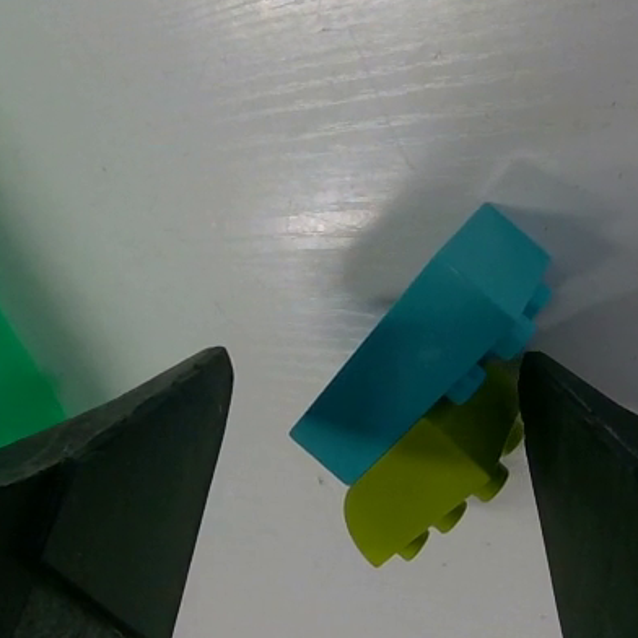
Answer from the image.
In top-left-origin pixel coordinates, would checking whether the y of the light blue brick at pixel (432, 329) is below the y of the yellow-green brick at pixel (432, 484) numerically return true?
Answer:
Yes.
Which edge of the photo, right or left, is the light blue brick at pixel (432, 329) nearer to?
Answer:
Right.
